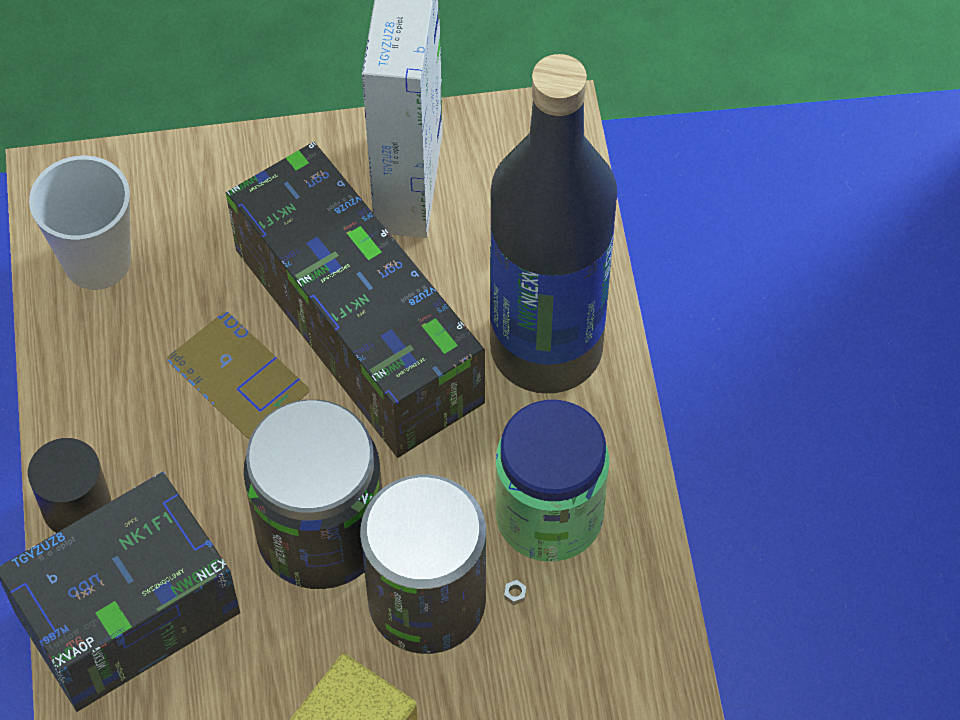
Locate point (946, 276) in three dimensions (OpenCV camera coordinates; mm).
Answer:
(318, -57, 1558)

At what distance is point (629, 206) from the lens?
158.6 centimetres

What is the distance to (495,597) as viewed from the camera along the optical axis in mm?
1442

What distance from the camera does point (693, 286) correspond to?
1555mm

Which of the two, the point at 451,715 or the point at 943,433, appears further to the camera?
the point at 943,433

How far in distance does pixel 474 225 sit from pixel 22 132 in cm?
93.7

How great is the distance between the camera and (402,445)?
147.9 centimetres

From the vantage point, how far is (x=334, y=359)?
1.493 m

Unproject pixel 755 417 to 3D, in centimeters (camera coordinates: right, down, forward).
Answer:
(18.1, 3.8, 150.5)

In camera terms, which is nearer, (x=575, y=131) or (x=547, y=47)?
(x=575, y=131)

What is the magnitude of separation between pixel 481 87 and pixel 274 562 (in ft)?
3.501

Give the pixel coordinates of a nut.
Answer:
(515,586)

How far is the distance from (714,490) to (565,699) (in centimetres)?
17.4

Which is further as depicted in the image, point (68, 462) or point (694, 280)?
point (694, 280)

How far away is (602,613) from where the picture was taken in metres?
1.437

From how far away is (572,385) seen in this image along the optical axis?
1.512 metres

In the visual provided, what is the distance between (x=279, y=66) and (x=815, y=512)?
1.114 m

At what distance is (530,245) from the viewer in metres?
1.358
